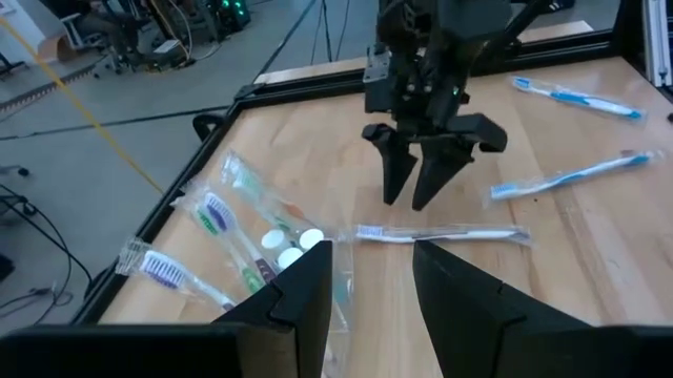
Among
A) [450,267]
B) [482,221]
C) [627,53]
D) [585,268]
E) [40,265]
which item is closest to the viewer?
[450,267]

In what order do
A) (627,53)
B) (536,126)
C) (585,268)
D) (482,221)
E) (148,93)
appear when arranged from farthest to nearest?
(148,93)
(627,53)
(536,126)
(482,221)
(585,268)

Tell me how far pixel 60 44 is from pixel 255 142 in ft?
19.56

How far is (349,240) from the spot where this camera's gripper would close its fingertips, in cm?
30.5

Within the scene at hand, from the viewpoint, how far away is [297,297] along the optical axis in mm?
68

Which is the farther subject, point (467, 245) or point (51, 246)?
point (51, 246)

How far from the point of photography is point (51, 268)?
1891 mm

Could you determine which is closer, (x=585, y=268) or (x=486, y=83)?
(x=585, y=268)

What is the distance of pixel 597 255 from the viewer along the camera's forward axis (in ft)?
1.07

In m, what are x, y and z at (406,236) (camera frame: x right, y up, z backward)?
(0.078, -0.051, -0.395)

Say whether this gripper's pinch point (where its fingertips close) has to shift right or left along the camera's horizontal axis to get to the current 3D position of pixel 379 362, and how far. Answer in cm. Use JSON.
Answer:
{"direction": "right", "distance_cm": 2.5}

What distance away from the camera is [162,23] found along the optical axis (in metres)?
4.12

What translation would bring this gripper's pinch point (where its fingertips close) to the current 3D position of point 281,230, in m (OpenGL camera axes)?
(-0.063, -0.016, -0.203)

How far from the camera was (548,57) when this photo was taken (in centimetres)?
59.0

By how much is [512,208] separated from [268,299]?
1.267 feet

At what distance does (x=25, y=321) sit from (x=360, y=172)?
203.2cm

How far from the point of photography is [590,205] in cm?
36.8

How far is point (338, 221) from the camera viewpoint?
17.37 inches

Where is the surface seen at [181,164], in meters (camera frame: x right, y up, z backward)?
(-1.111, 0.198, -2.390)

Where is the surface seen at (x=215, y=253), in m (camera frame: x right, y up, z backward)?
(-0.164, -0.081, -0.450)

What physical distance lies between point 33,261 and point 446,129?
2546 mm

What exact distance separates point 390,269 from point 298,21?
415.4cm

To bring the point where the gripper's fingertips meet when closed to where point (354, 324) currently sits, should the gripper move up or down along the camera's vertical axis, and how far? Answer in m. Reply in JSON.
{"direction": "down", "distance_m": 0.111}

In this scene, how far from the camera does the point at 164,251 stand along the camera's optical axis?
477mm

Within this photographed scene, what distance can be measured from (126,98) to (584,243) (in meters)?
4.33

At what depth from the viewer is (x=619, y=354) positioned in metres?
0.04

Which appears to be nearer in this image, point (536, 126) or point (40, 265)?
point (536, 126)
